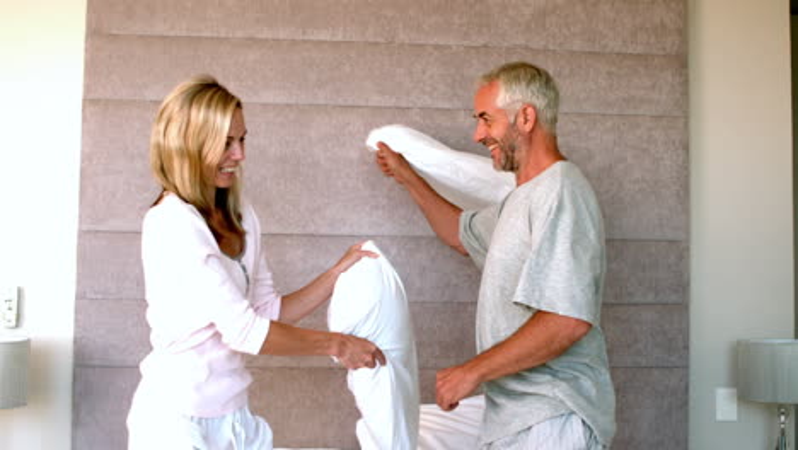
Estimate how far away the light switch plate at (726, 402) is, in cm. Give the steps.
Endpoints: (726, 387), (726, 421)
Actual span ≈ 13.6 cm
Span in pixels = 421 - 387 = 34 px
Focal length ≈ 870 px
Distance = focal length × actual span / span in pixels = 870 × 13.6 / 34 = 348.0 cm
